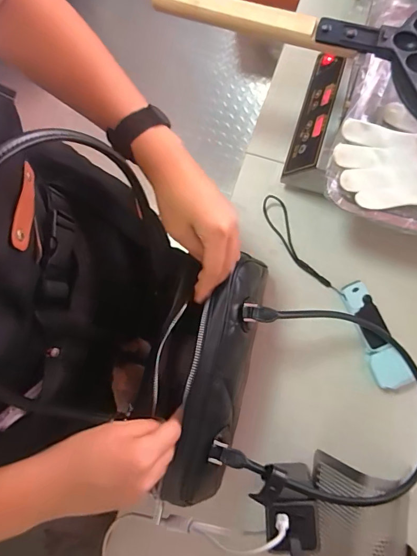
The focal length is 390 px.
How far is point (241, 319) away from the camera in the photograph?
42.6cm

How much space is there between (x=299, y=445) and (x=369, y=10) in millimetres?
598

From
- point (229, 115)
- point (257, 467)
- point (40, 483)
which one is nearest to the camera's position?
point (40, 483)

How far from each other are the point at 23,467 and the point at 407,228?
0.451 m

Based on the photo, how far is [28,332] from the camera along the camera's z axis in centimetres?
37.1

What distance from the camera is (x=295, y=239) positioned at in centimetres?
59.6

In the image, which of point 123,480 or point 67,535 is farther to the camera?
point 67,535

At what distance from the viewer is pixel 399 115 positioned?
1.547ft

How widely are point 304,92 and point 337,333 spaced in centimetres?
37.8

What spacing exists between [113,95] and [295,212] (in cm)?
31.3

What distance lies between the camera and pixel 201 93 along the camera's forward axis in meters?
1.519

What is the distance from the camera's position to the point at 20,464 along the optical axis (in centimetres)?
35.8

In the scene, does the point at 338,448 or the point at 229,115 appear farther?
the point at 229,115

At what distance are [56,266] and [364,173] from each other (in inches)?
14.30

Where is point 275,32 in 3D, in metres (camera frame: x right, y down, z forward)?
(0.076, -0.277, 0.413)

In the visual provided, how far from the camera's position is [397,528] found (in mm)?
509

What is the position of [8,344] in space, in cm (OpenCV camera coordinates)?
(-15.7, 5.0, 33.8)

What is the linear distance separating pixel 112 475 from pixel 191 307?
0.737 ft

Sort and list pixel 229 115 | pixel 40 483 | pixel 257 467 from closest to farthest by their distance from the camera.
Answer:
pixel 40 483 < pixel 257 467 < pixel 229 115

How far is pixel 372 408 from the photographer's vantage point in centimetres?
53.5

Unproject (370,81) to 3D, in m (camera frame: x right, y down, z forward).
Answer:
(0.211, -0.255, 0.469)

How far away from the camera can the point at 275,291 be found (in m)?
0.567

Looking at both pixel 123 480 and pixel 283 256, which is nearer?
pixel 123 480
